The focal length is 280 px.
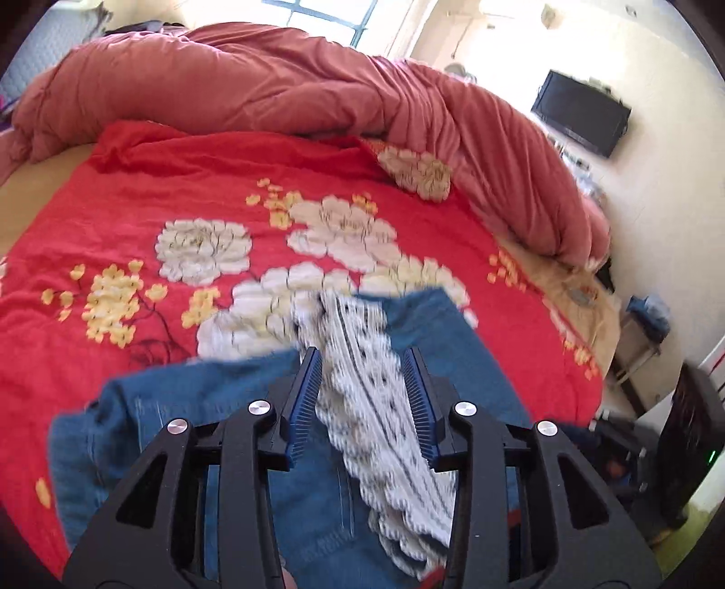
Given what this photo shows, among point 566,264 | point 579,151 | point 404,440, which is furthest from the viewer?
point 579,151

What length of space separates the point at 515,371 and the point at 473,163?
51.8 cm

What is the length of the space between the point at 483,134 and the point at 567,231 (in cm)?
31.1

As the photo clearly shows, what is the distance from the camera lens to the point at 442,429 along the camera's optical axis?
7.1cm

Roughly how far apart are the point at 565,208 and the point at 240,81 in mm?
732

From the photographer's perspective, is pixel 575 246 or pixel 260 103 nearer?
pixel 260 103

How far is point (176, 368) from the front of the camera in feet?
0.461

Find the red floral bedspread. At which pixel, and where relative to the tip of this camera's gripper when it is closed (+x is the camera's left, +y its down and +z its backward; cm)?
(181, 190), offset (25.4, -17.3, -18.5)

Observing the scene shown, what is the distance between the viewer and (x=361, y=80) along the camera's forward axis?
476 mm

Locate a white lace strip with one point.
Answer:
[362, 362]

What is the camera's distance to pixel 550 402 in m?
0.250

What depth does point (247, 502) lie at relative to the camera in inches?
1.65

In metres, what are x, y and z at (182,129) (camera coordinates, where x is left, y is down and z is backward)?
(0.332, -0.296, -0.375)

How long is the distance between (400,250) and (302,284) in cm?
16.9

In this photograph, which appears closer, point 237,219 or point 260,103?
point 237,219

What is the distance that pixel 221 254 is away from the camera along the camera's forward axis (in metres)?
0.265

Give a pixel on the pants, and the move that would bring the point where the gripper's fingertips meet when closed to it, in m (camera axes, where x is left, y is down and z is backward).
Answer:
(190, 407), offset (0.093, 0.030, 0.009)

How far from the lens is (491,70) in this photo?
6.384 ft

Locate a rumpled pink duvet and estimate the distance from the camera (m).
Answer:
(281, 86), 0.435 m

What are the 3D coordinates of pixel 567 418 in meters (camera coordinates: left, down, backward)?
(-0.249, 0.156, -0.243)

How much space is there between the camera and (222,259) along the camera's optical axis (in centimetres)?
26.1
